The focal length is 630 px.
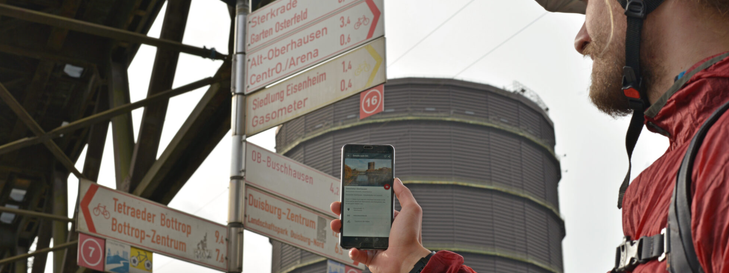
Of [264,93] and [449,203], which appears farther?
[449,203]

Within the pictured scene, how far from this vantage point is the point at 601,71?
1414 mm

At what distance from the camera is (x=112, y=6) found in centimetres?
681

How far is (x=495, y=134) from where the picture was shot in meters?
25.1

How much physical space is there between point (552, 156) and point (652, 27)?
90.1 ft

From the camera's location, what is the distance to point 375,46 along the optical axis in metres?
4.06

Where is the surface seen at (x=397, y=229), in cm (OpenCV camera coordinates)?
(11, 30, 203)

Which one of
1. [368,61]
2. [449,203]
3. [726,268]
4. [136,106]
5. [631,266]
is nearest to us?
[726,268]

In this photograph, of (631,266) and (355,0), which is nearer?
(631,266)

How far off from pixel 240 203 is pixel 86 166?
5510 mm

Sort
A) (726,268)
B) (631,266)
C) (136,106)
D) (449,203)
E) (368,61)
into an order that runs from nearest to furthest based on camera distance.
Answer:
(726,268) < (631,266) < (368,61) < (136,106) < (449,203)

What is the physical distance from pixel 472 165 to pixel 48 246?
54.4 feet

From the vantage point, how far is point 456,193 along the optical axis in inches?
936

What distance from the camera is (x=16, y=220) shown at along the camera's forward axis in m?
12.6

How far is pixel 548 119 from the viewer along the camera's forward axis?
28866 mm

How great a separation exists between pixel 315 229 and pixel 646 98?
3.15 meters

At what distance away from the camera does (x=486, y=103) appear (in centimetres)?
2589

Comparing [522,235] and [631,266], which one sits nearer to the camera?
[631,266]

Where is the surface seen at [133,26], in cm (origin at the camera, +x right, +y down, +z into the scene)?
(-256, -122, 702)

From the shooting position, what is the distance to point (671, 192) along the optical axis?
1.04m

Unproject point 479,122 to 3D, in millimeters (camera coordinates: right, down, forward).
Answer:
(4583, -546, 25190)

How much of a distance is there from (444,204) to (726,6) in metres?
22.7

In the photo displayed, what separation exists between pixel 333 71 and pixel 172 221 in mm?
1440
